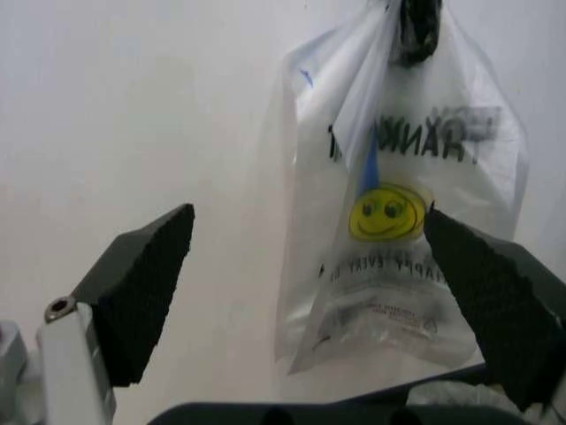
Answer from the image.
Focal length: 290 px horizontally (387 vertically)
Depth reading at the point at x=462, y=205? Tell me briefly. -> It's roughly 37.9cm from the lens.
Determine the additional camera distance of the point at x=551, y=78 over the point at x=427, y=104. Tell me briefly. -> 5.8cm behind.
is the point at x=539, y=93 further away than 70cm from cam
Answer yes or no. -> no
